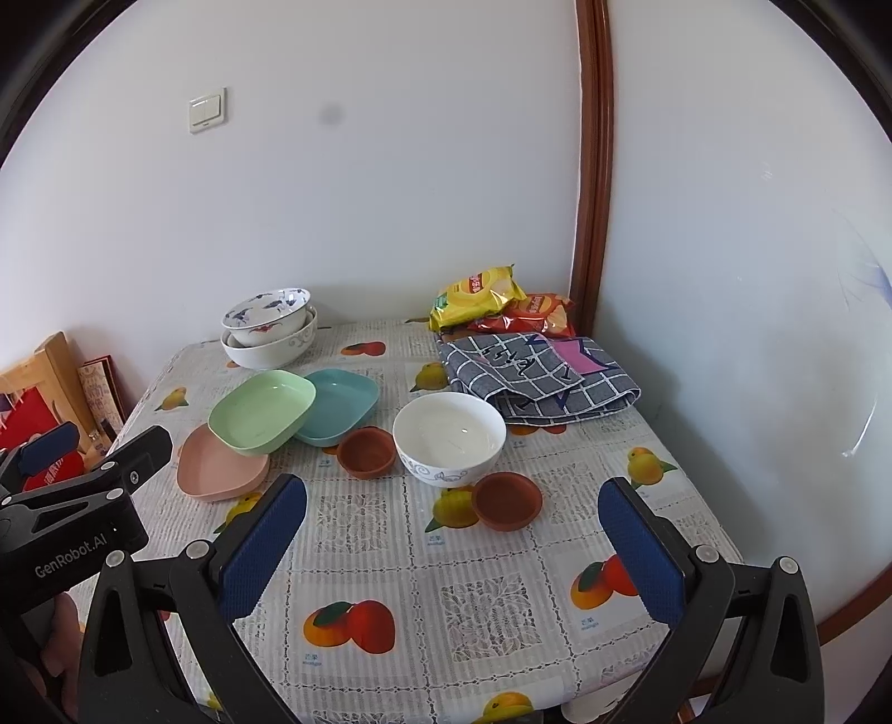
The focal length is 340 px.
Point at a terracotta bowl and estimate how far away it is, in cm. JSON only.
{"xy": [506, 501], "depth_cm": 33.0}
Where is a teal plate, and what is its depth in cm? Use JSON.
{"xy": [345, 395], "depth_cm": 48.9}
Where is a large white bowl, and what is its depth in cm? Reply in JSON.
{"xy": [280, 353], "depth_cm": 52.2}
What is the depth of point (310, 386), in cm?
41.9
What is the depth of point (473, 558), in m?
0.296
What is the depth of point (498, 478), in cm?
34.8
